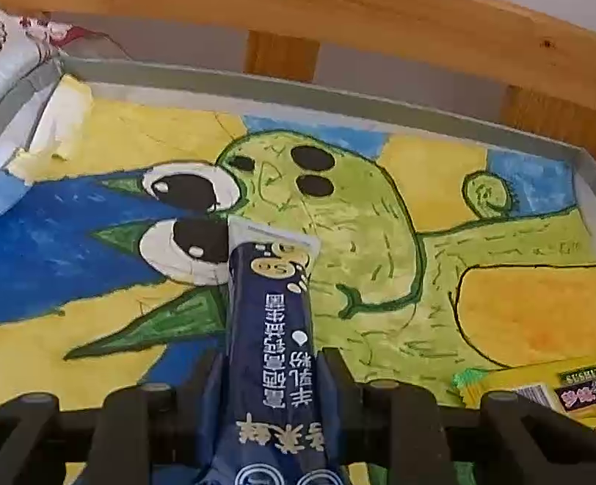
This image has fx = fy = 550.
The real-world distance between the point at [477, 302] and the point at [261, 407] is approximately 15.3cm.
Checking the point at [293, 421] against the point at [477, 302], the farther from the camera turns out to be the point at [477, 302].
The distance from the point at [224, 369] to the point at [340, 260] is 12.7cm.
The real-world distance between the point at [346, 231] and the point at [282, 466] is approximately 16.3cm.
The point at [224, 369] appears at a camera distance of 13.8cm.
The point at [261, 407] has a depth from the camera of 13.1cm.
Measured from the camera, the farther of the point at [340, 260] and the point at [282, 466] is the point at [340, 260].
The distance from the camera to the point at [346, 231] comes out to 27.2cm.
